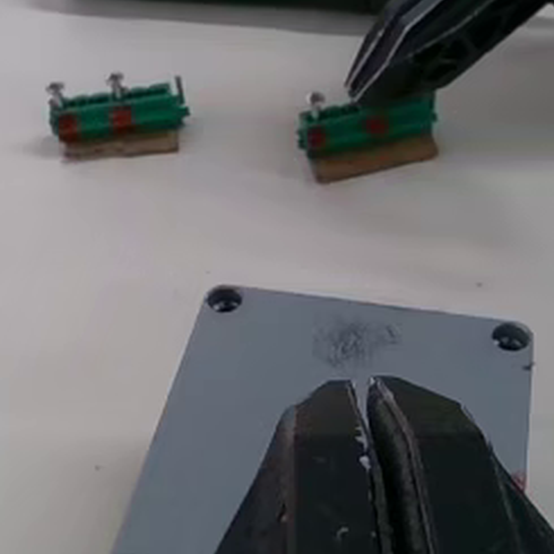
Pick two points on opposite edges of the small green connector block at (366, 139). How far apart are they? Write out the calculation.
Physical span ≈ 4.7 cm
Endpoints: (299, 139), (433, 139)
Span in the image = 433 − 299 = 134 px
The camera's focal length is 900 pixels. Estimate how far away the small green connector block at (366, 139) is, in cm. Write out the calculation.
Depth = focal length × physical span / span in the image = 900 × 4.7 / 134 = 31.6 cm
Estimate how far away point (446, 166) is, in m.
0.306
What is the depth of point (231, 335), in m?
0.196
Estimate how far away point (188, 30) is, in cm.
36.8
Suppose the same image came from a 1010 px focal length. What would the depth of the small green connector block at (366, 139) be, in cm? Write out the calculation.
Depth = focal length × physical span / span in the image = 1010 × 4.7 / 134 = 35.4 cm
